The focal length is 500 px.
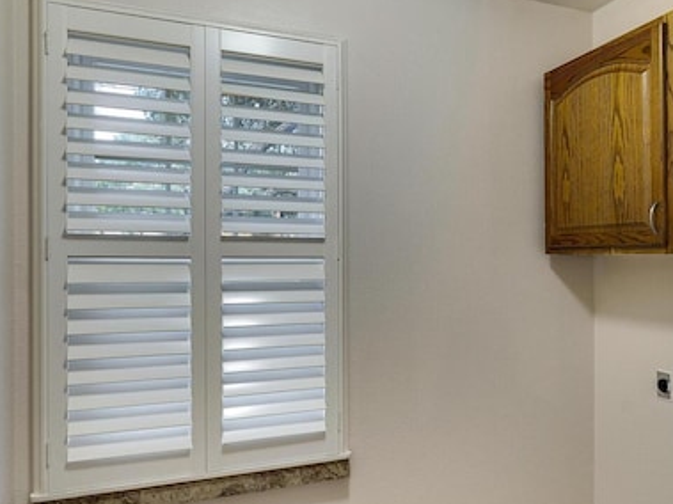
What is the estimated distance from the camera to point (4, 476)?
4.96ft

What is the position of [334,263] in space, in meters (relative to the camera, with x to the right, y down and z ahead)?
(0.00, 0.04, 1.86)

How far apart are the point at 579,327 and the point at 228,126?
1742 mm

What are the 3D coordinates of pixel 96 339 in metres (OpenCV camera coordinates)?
(-0.75, 0.28, 1.64)

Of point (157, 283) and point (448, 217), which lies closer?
point (157, 283)

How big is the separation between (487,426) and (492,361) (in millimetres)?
278

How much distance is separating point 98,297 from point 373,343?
0.97 meters

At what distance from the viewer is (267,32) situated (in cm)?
181

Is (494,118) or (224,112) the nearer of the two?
(224,112)

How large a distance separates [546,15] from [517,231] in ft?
3.24

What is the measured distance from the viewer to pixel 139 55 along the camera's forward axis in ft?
5.55

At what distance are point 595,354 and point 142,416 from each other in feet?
6.29

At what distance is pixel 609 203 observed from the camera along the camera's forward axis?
180cm

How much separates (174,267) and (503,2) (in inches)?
68.8

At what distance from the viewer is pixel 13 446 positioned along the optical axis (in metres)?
1.59

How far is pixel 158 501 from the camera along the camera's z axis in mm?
1682

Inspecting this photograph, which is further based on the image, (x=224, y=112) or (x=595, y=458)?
(x=595, y=458)

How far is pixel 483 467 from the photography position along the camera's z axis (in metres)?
2.08

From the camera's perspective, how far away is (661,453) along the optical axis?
1931 millimetres

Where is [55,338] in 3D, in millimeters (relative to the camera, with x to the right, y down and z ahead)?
(-866, 269, 1615)

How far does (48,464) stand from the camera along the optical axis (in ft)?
5.25
